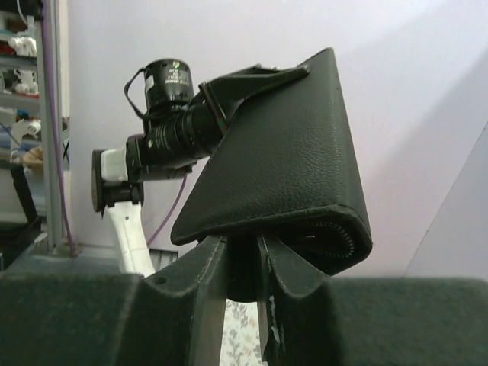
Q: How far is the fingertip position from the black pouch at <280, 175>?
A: 36mm
